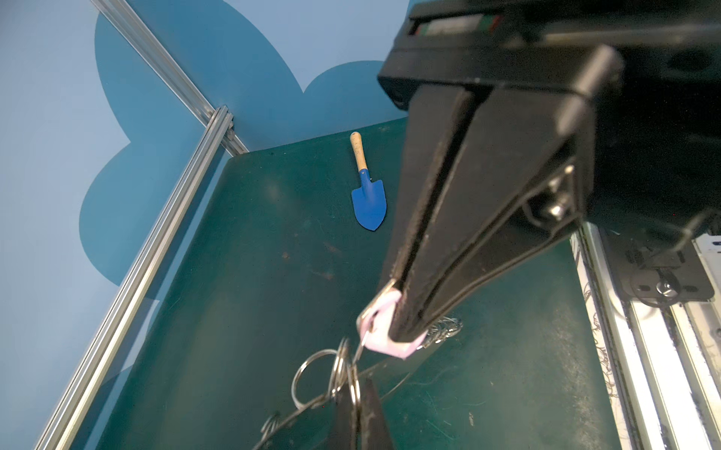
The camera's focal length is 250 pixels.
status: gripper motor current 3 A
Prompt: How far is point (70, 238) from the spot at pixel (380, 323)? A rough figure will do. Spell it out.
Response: Twenty-two inches

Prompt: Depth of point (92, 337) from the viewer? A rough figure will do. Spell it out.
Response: Seventeen inches

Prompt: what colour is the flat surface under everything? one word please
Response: green

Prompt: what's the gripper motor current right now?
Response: it's 3 A

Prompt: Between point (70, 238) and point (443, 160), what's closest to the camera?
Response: Point (443, 160)

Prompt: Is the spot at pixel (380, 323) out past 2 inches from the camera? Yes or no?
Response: Yes

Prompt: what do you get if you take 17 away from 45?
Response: taking 17 away from 45 leaves 28.

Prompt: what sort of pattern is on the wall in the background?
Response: it has big rounded, cloud-like shapes in different shades of blue.

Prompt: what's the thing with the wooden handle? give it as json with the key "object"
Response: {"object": "small shovel"}

